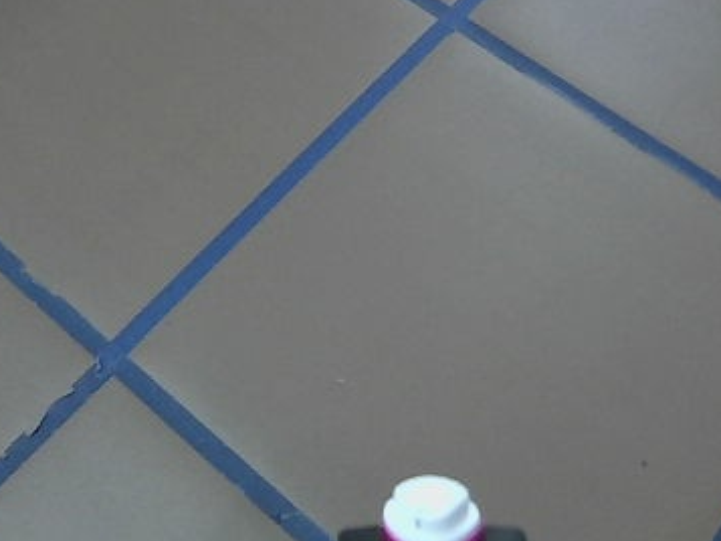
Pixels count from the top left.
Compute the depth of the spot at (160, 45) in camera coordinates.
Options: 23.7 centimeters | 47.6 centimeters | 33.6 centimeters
47.6 centimeters
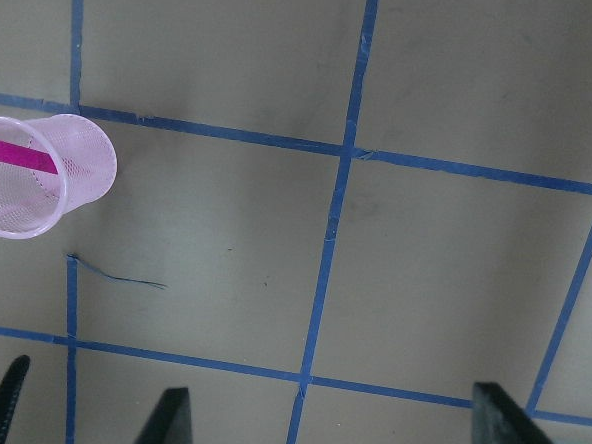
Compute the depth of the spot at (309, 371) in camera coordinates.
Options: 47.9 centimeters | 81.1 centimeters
47.9 centimeters
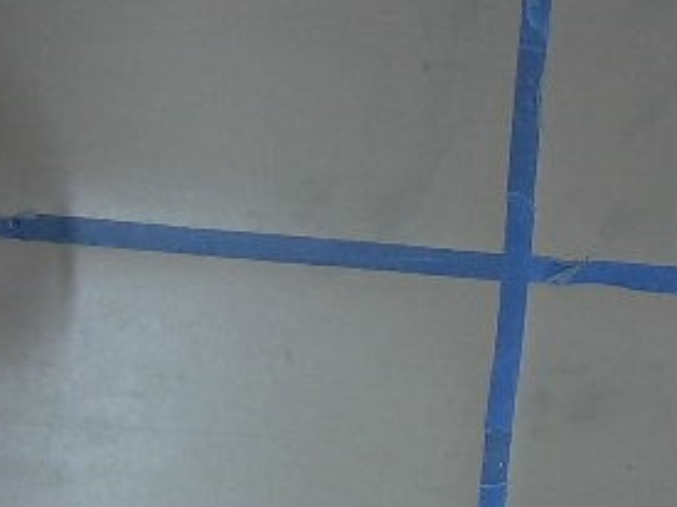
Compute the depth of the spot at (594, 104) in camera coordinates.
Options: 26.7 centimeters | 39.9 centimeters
39.9 centimeters
